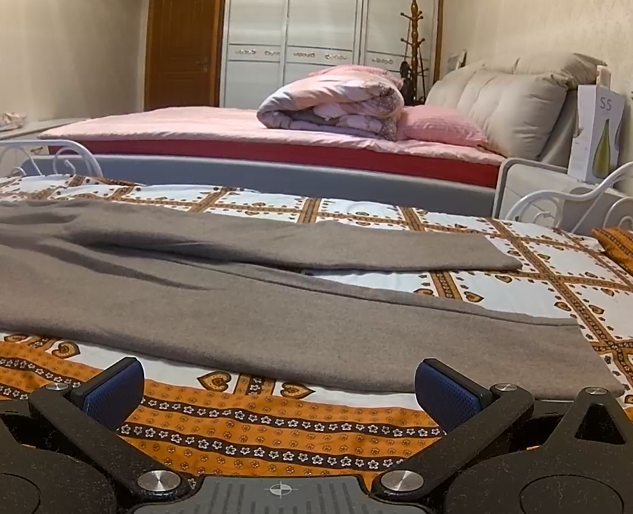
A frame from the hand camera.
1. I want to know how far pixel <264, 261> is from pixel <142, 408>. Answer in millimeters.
That's roughly 273 mm.
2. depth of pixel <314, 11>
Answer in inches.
141.0 in.
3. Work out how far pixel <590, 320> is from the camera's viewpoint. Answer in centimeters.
It's 45.1 cm away.
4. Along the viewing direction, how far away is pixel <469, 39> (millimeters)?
It's roughly 2782 mm from the lens.
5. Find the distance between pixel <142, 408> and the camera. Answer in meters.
It's 0.264 m away.
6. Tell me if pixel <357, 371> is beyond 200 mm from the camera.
yes
